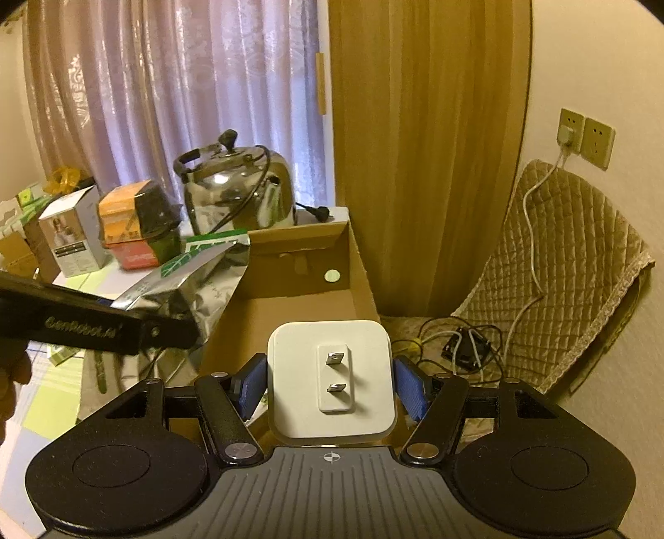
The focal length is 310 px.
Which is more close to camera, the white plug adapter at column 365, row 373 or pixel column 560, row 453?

Pixel column 560, row 453

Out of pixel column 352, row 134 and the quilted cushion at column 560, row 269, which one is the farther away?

Pixel column 352, row 134

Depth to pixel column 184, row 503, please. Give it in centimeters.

3.8 cm

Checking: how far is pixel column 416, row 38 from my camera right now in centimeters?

49.6 cm

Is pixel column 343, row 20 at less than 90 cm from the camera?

Yes

